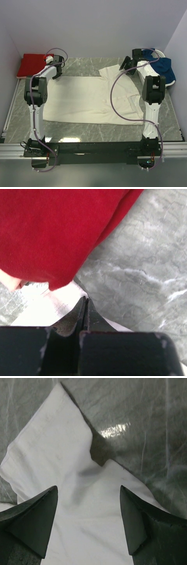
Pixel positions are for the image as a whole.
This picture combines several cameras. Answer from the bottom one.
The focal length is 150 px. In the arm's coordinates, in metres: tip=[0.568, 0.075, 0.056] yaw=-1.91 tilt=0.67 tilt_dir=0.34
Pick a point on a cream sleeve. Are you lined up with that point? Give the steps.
Cream sleeve: at (63, 455)
Where the gripper would land if lowered straight down: (103, 476)
Error right in the picture ≈ -0.054 m
Error up in the picture ≈ 0.018 m
Picture right, in the arm's axes = (cos(yaw), sin(yaw)) = (cos(-1.91), sin(-1.91)) = (-0.333, -0.943)
Picture up, in the arm's axes = (-sin(yaw), cos(yaw)) = (0.943, -0.333)
Move = error right * picture right + error up * picture up = -0.054 * (-0.333, -0.943) + 0.018 * (0.943, -0.333) = (0.035, 0.045) m
New position = tip + move = (0.568, 0.075) + (0.035, 0.045) = (0.603, 0.120) m
Length of the move = sqrt(0.035^2 + 0.045^2) = 0.057 m
Lined up (within 0.02 m)? 0.057 >= 0.02, so no
